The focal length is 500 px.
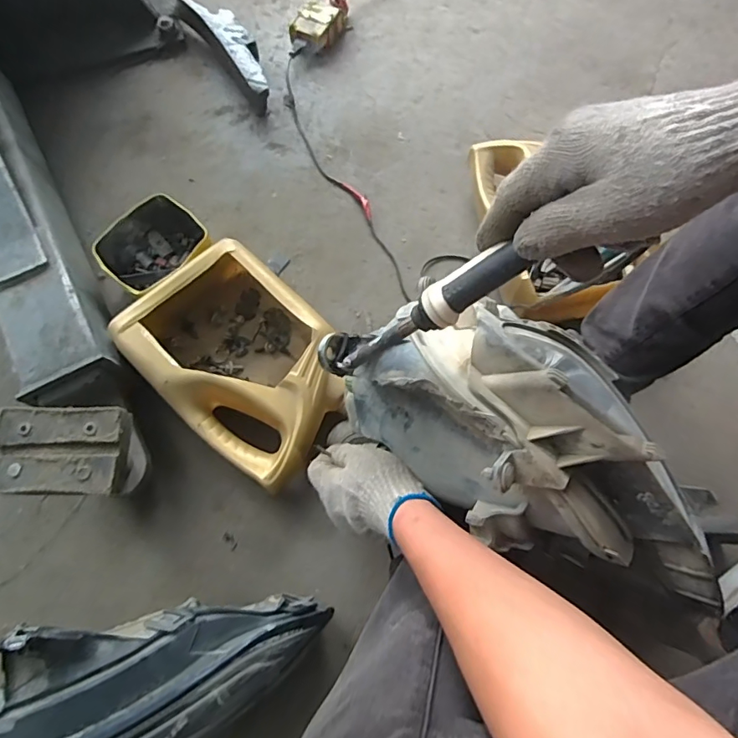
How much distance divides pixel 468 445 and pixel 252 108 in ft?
2.418

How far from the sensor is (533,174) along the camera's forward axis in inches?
10.61

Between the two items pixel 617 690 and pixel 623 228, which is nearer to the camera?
pixel 617 690

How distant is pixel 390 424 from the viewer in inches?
17.73

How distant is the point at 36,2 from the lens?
82.2cm

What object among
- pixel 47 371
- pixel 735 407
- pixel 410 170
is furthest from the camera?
pixel 410 170

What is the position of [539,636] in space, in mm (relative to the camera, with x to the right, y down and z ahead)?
(86, 135, 252)

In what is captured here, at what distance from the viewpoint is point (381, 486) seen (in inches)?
16.89

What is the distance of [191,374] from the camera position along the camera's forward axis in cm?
58.7

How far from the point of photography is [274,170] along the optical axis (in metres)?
0.815

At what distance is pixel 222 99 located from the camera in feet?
2.845

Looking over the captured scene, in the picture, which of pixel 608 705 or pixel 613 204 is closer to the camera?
pixel 608 705

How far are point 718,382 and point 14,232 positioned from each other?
0.946 meters

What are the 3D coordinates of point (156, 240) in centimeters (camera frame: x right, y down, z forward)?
(-31.0, -18.7, 72.6)

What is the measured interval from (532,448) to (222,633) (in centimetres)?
34.8

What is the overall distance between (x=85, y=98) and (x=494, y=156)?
0.713 meters

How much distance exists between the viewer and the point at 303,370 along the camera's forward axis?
60.0 cm

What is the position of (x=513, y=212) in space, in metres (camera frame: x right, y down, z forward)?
(0.085, -0.093, 0.294)

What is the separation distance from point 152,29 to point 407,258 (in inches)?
25.37

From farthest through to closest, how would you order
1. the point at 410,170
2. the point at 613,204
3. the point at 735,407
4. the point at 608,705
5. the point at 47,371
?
the point at 410,170, the point at 735,407, the point at 47,371, the point at 613,204, the point at 608,705

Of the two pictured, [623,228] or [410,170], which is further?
[410,170]

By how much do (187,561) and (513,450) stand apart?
44.8cm

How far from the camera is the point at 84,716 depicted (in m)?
0.442
